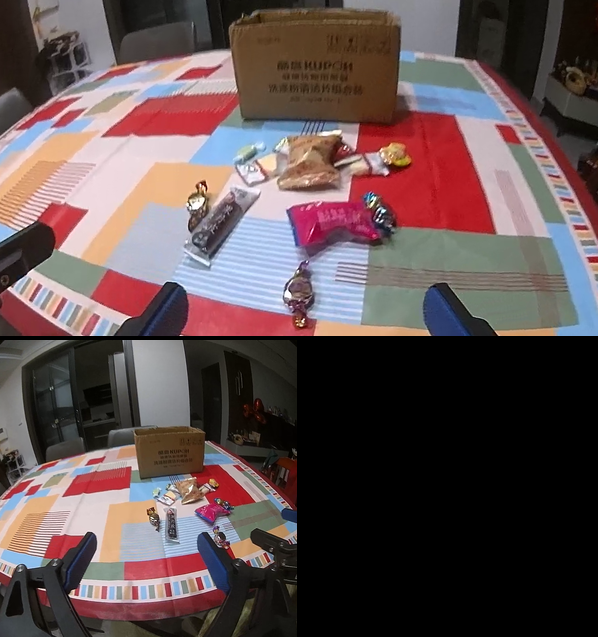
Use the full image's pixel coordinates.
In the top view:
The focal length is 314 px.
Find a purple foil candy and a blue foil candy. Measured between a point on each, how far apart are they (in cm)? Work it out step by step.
Purple foil candy: pixel (300, 292), depth ≈ 22.7 cm
Blue foil candy: pixel (380, 214), depth ≈ 28.3 cm
Difference in the image plane ≈ 9.1 cm
Depth difference = 28.3 - 22.7 = 5.6 cm
Distance = √(difference in the image plane² + depth difference²) = √(9.1² + 5.6²) = 10.7 cm
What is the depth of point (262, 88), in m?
0.43
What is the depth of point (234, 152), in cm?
41.2
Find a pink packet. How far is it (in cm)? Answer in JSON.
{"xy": [332, 224], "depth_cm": 26.7}
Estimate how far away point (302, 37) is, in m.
0.37
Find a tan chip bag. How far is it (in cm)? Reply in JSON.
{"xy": [306, 163], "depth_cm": 32.7}
